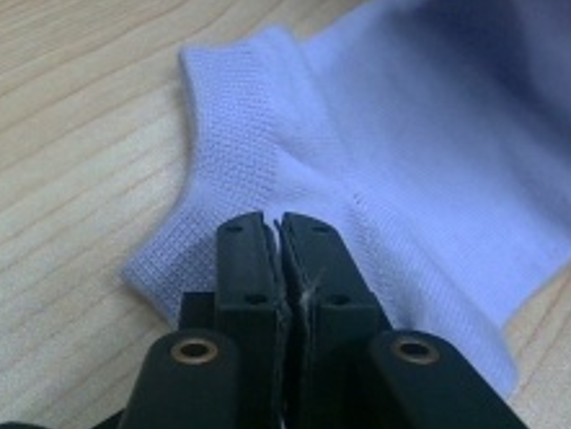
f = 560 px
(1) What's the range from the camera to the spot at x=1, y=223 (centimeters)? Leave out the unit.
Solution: 11.0
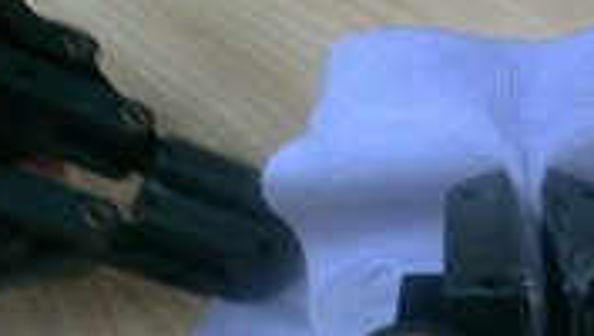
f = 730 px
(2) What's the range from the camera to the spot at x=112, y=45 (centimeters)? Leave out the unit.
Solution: 28.0
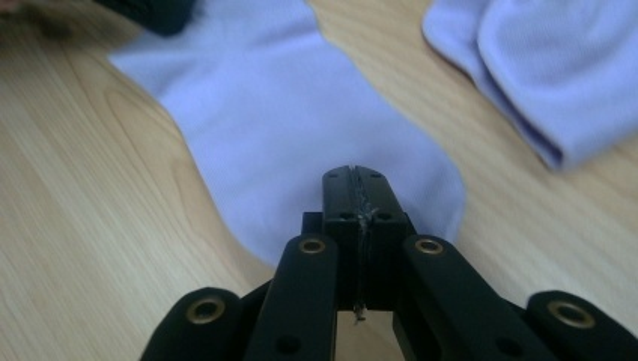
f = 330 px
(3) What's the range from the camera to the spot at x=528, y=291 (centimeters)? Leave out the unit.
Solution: 11.3
